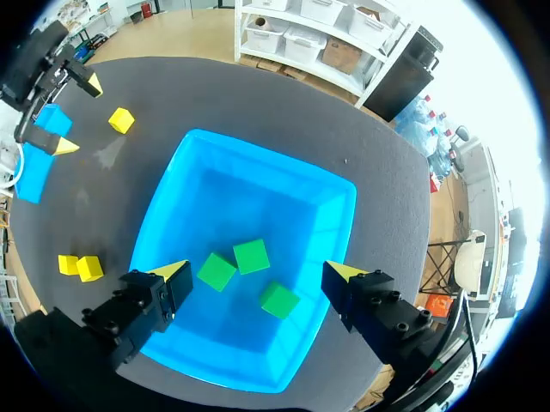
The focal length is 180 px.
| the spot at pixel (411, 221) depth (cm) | 23.3 |
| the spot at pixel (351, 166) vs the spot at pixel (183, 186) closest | spot at pixel (183, 186) |
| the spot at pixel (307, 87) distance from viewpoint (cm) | 27.0 |
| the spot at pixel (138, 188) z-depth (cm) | 20.4 |
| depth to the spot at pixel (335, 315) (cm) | 18.8 |
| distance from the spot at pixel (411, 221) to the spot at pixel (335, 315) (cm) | 20.0 |
